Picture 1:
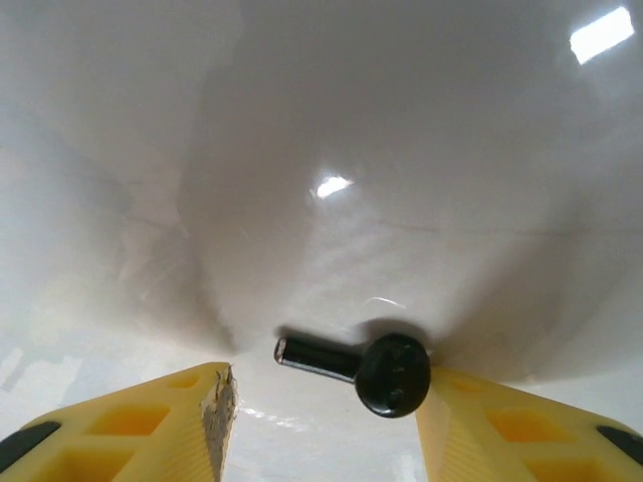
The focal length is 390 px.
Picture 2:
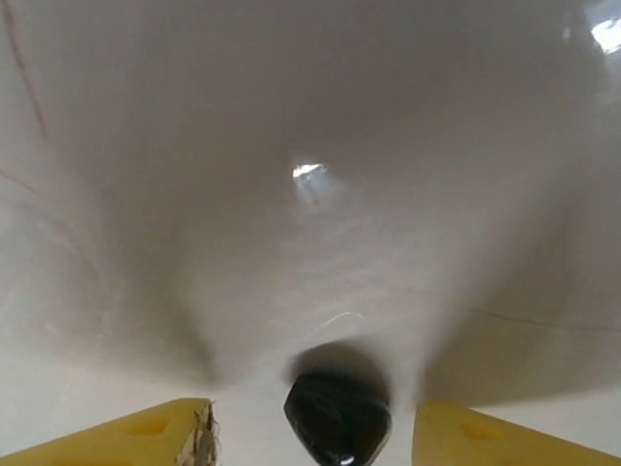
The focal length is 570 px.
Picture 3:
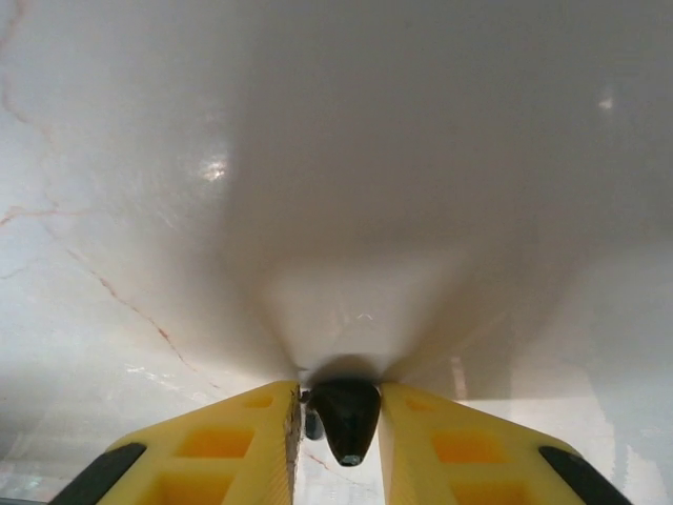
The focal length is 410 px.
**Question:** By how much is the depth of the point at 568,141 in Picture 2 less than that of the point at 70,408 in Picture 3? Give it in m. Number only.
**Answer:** 0.071

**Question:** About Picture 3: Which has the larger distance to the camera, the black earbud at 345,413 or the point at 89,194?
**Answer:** black earbud at 345,413

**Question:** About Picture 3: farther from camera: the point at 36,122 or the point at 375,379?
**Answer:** point at 375,379

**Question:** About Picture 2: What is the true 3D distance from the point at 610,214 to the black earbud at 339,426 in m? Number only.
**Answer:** 0.050

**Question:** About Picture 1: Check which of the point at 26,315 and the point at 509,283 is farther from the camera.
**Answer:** point at 26,315

